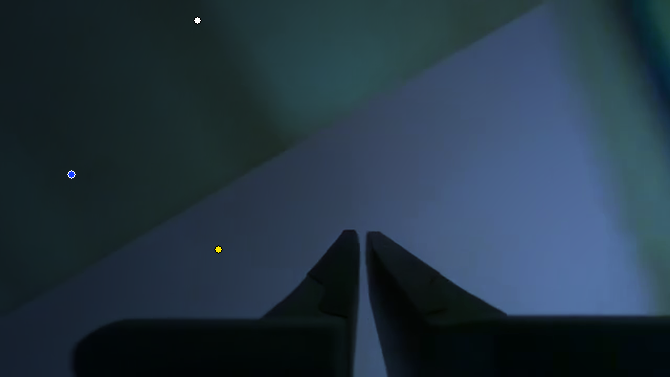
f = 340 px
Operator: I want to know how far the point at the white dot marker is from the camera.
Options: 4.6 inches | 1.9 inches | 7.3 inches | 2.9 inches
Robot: 4.6 inches
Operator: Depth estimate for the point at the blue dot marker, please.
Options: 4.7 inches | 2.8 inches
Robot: 4.7 inches
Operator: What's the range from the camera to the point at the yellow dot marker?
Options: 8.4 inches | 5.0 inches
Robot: 5.0 inches
